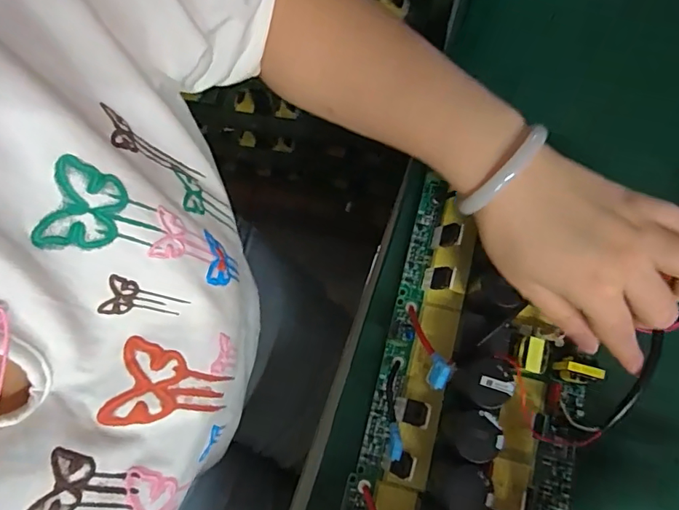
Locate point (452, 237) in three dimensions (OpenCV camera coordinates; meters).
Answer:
(0.078, -0.012, 0.334)

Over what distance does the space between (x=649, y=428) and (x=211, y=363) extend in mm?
287

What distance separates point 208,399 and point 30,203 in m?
0.128

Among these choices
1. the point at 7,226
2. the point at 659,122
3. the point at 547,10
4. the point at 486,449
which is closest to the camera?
the point at 7,226

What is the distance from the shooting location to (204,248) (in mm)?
261

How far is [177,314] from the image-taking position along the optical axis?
249 mm

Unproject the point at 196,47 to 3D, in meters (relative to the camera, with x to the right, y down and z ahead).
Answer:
(-0.074, -0.109, 0.262)

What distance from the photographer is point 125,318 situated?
9.27 inches

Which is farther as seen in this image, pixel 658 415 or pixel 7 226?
pixel 658 415

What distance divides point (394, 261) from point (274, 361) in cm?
19.8

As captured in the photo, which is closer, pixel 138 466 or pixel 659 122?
pixel 138 466

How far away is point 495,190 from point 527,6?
0.392 metres

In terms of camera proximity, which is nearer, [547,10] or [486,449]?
[486,449]

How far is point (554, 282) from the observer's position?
10.10 inches

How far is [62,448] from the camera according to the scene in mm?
211

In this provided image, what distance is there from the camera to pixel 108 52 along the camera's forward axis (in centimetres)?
22.8

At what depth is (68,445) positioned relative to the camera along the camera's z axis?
0.213 m

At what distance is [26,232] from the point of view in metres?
0.201

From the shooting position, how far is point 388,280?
1.187 feet

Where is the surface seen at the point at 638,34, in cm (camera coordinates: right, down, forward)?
(33.1, -24.3, 52.2)

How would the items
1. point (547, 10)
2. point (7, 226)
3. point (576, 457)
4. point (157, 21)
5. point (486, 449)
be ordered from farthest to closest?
point (547, 10)
point (576, 457)
point (486, 449)
point (157, 21)
point (7, 226)

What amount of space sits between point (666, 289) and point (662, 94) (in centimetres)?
42.6
